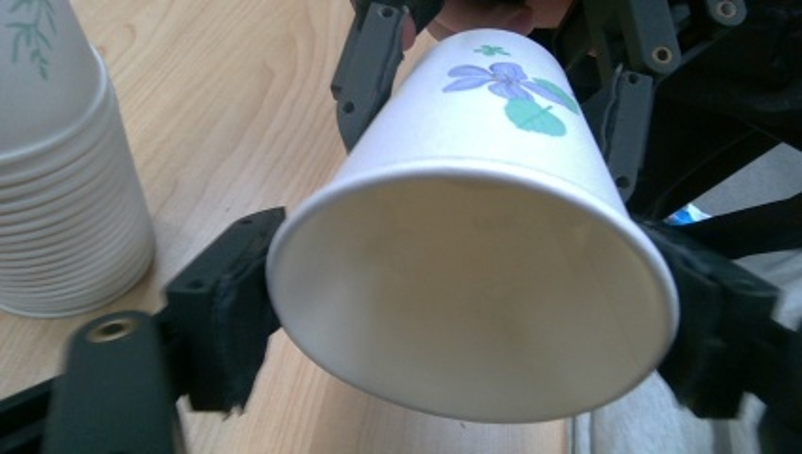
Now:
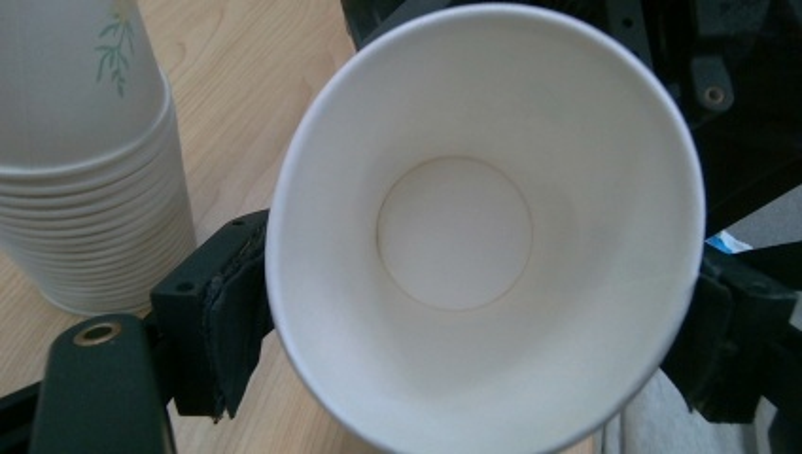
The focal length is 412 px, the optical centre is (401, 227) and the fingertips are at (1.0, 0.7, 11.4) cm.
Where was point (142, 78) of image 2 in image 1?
[70, 58]
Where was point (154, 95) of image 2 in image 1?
[86, 76]
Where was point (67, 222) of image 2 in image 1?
[3, 218]
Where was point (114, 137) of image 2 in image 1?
[42, 124]
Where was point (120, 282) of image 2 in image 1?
[69, 281]
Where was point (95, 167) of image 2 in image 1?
[22, 158]
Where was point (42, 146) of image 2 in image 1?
out of view
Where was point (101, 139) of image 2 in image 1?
[26, 126]
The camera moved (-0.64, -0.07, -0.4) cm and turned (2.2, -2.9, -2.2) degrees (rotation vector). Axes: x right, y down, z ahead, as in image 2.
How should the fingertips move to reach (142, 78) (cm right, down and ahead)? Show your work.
Same point in image 1: (70, 58)
Lens distortion: small
Corrected for the turn = (70, 58) rotated by (-2.2, 2.9, 2.2) degrees = (114, 71)
Shift in x = 114 - 142 = -28 px
Pixels from centre = 114 - 401 = -287 px
Depth = (focal length * move right - pixels from centre * move ahead) / shift = (412 * (-0.64) - (-287) * (-0.4)) / (-28) = (-263.68 - 114.8) / (-28) = -378.48 / (-28) = 13.5 cm
Right of the camera = (x - centre x) * depth / focal length = (142 - 401) * 13.5 / 412 = -8.5 cm
Down from the camera = (y - centre y) * depth / focal length = (78 - 227) * 13.5 / 412 = -4.9 cm
Offset = (right, down, depth) - fingertips = (-8.5, -4.9, 13.5) - (1.0, 0.7, 11.4) = (-9.5, -5.6, 2.1) cm
Between the fingers? no
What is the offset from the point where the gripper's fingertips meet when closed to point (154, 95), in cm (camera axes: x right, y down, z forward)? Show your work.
Same point in image 1: (86, 76)
Lens distortion: small
Corrected for the turn = (86, 76) rotated by (-2.2, 2.9, 2.2) degrees = (127, 88)
Shift in x = 127 - 154 = -27 px
Pixels from centre = 127 - 401 = -274 px
Depth = (focal length * move right - pixels from centre * move ahead) / shift = (412 * (-0.64) - (-274) * (-0.4)) / (-27) = (-263.68 - 109.6) / (-27) = -373.28 / (-27) = 13.8 cm
Right of the camera = (x - centre x) * depth / focal length = (154 - 401) * 13.8 / 412 = -8.3 cm
Down from the camera = (y - centre y) * depth / focal length = (95 - 227) * 13.8 / 412 = -4.4 cm
Offset = (right, down, depth) - fingertips = (-8.3, -4.4, 13.8) - (1.0, 0.7, 11.4) = (-9.3, -5.1, 2.4) cm
Between the fingers? no
